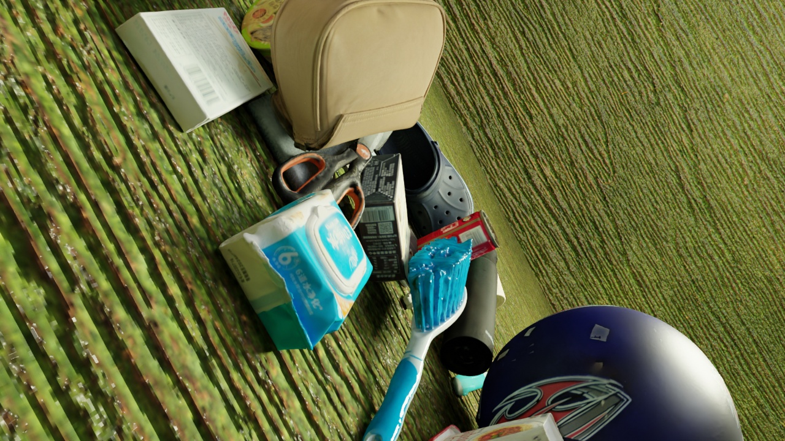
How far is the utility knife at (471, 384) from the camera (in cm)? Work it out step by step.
Edges: (452, 383), (484, 379)
Real size across the line of sight ~ 4.8 cm
Size in pixels = sqrt((484 - 452)**2 + (383 - 379)**2) = 32 px
Focal length ~ 560 px
Depth = focal length * real size / size in pixels = 560 * 4.8 / 32 = 84.0 cm
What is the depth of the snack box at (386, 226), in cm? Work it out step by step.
Edges: (381, 154), (405, 284)
Real size across the line of sight ~ 15.0 cm
Size in pixels = sqrt((405 - 381)**2 + (284 - 154)**2) = 132 px
Depth = focal length * real size / size in pixels = 560 * 15.0 / 132 = 63.6 cm
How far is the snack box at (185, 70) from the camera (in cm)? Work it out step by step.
Edges: (138, 12), (209, 122)
Real size across the line of sight ~ 10.8 cm
Size in pixels = sqrt((209 - 138)**2 + (122 - 12)**2) = 131 px
Depth = focal length * real size / size in pixels = 560 * 10.8 / 131 = 46.2 cm
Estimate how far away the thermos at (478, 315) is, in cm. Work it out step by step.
Edges: (475, 258), (466, 375)
Real size across the line of sight ~ 17.1 cm
Size in pixels = sqrt((475 - 466)**2 + (375 - 258)**2) = 117 px
Depth = focal length * real size / size in pixels = 560 * 17.1 / 117 = 81.8 cm
